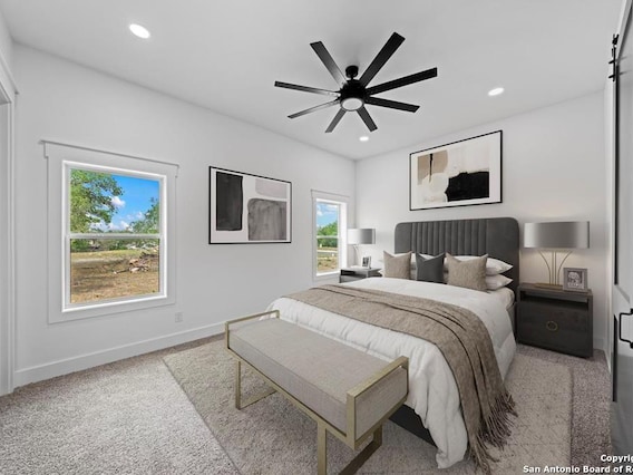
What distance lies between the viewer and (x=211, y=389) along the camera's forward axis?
2.28 metres

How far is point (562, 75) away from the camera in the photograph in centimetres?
266

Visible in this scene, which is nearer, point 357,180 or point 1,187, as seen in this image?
point 1,187

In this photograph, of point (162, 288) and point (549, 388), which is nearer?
point (549, 388)

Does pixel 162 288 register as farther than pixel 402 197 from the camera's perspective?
No

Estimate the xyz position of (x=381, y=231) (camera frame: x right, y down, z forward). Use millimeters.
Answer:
(1231, -115, 5064)

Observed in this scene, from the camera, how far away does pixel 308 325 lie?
7.58 feet

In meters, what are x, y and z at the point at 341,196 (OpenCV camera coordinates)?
(0.49, -0.79, 5.20)

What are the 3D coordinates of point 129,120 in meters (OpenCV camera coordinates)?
(-1.98, -1.24, 2.88)

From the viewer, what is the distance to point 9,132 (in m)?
2.21

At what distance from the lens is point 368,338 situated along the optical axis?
187 centimetres

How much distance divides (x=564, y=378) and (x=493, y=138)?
2.91 metres

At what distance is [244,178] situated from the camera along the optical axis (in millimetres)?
3808

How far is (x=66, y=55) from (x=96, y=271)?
2039 millimetres

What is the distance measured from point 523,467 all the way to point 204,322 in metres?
3.24

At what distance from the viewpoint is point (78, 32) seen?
220 centimetres

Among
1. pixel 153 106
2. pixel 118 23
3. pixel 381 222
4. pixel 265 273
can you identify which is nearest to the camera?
pixel 118 23

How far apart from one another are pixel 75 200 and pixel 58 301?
0.98m

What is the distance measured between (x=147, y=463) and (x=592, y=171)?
4.76m

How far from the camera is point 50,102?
2.46 metres

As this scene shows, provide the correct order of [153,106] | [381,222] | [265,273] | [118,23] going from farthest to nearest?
[381,222] > [265,273] > [153,106] > [118,23]

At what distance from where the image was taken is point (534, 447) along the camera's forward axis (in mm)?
1608

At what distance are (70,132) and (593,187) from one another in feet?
17.9
